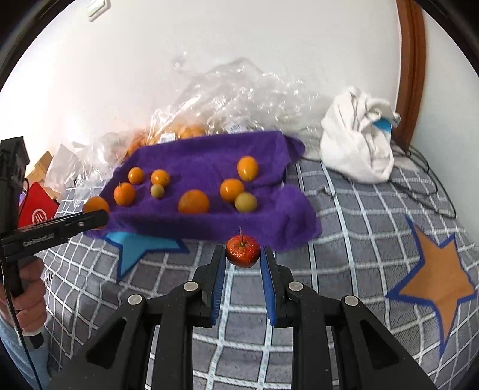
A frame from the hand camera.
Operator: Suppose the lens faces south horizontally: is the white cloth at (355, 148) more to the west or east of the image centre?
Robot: West.
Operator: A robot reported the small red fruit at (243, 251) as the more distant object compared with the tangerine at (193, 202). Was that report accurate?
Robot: No.
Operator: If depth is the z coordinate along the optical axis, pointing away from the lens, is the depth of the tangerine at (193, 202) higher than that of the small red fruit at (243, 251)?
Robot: Yes.
